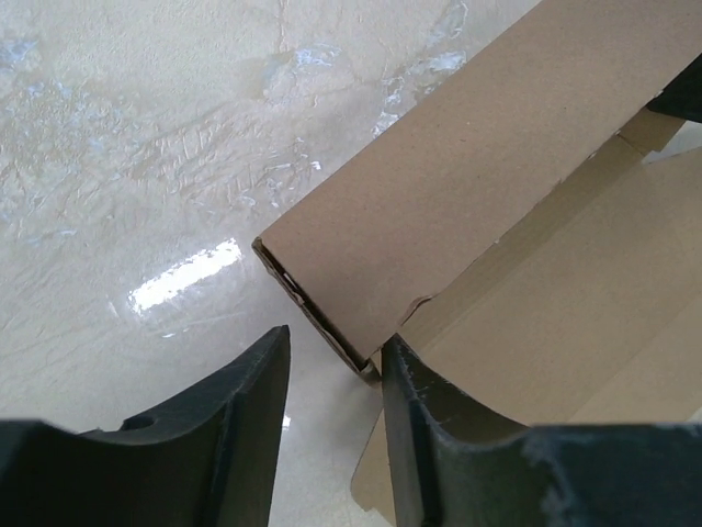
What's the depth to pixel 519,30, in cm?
14.1 cm

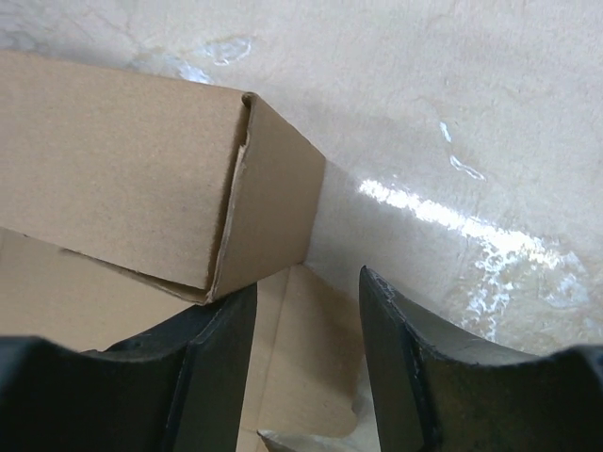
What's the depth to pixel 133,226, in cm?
9.6 cm

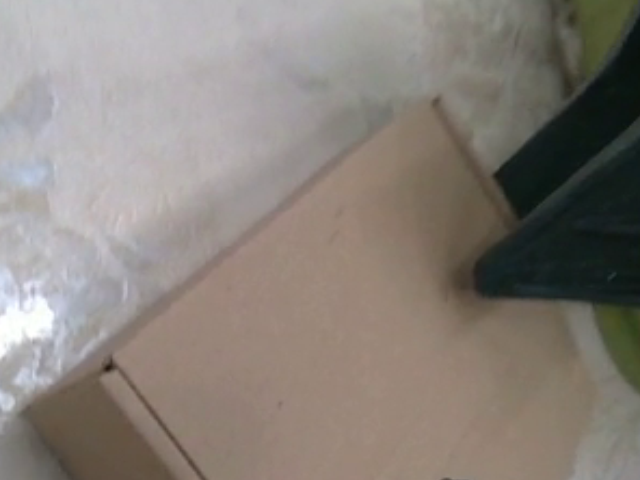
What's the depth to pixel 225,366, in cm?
21.7 cm

